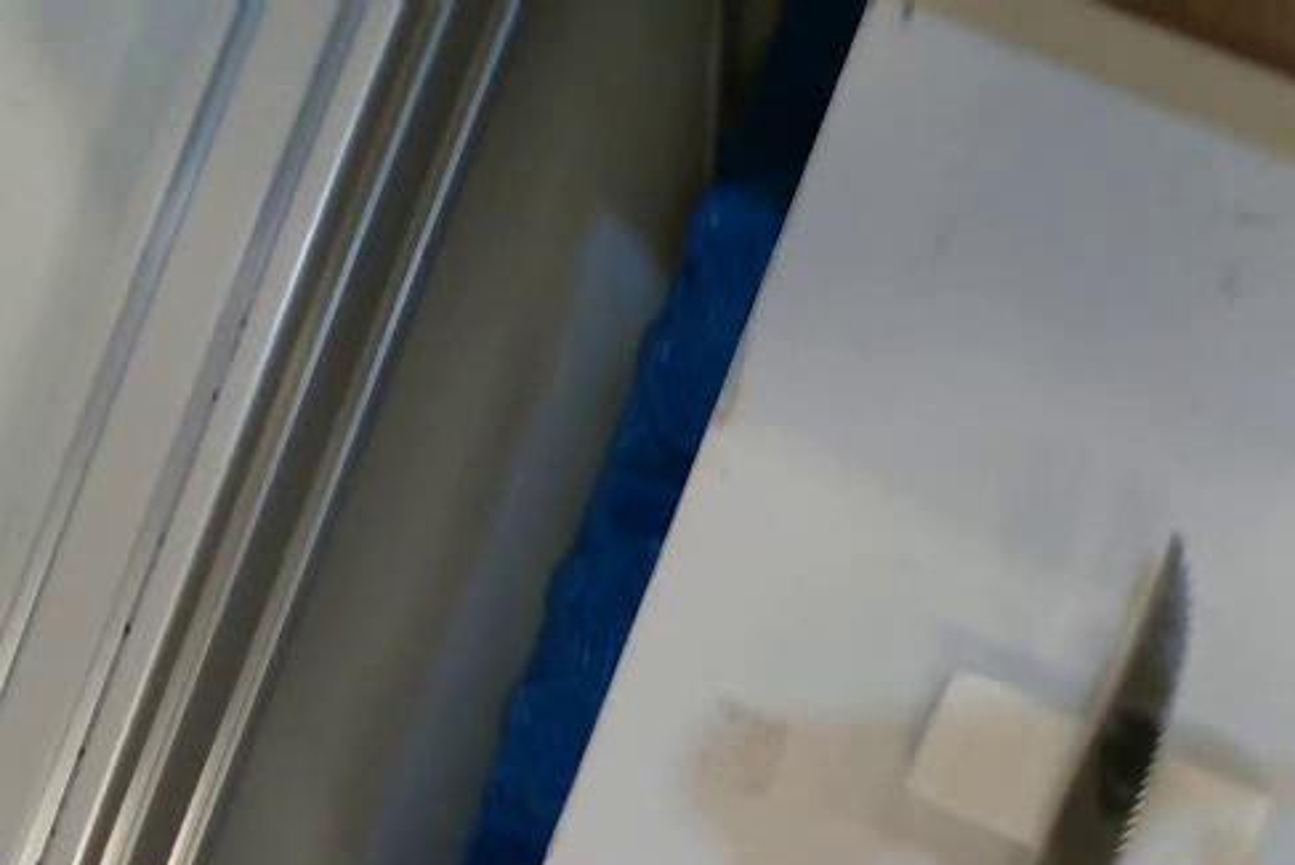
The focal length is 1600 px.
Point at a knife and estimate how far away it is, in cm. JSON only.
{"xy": [1091, 837], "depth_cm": 34.8}
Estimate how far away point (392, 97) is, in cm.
44.2
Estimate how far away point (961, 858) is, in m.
0.366
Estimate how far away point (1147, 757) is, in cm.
34.5
